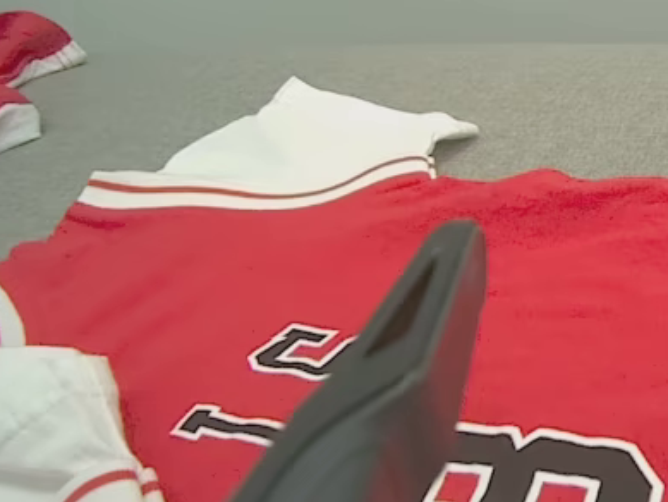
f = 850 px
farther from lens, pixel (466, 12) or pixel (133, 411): pixel (466, 12)
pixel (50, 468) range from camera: 29.3 centimetres
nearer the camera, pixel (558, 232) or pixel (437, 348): pixel (437, 348)
